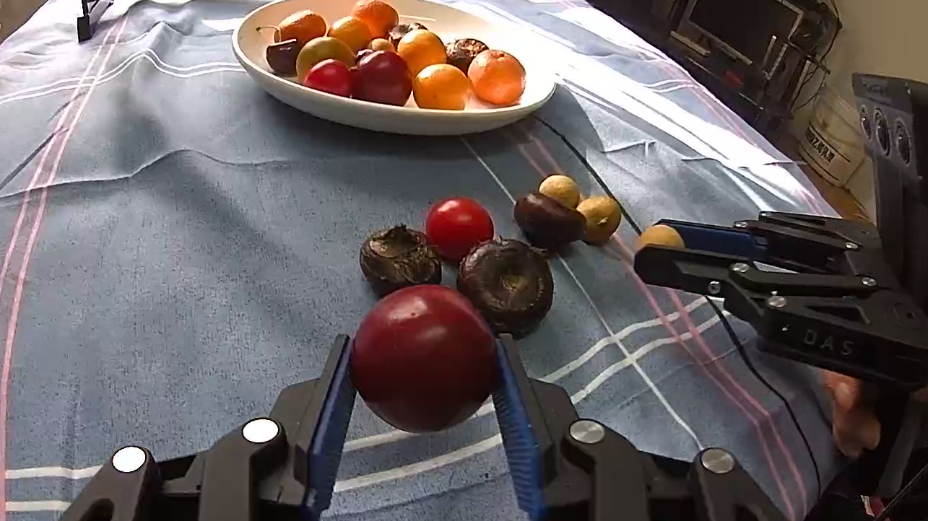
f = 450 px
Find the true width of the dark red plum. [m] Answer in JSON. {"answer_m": 0.036}
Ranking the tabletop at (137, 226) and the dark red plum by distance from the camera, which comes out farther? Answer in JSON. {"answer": "tabletop"}
